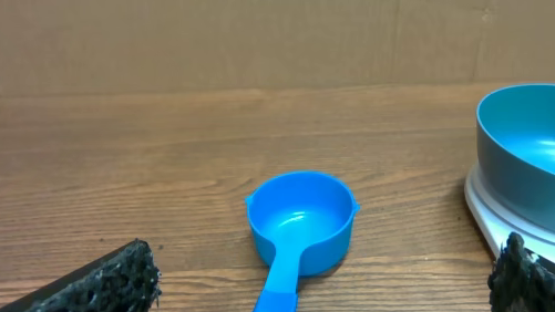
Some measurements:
To center on the small blue scoop seen at (302, 206), the arm must translate left.
The remaining forward travel before the fingers are even with the small blue scoop seen at (302, 206) is 8 inches.
